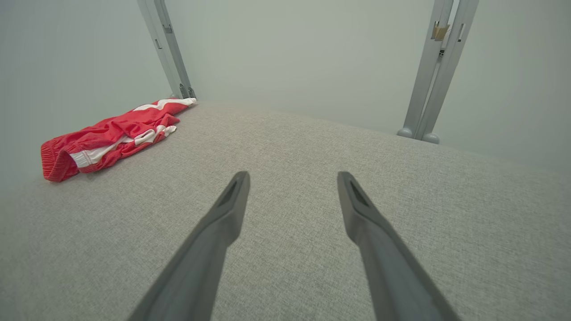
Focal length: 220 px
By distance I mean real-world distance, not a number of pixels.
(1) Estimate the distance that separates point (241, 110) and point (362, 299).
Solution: 41.9 cm
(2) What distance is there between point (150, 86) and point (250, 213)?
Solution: 91.4 cm
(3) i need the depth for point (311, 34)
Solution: 63.1 cm
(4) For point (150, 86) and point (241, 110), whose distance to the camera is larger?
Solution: Point (150, 86)
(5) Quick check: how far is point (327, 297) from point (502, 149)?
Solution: 61.4 cm
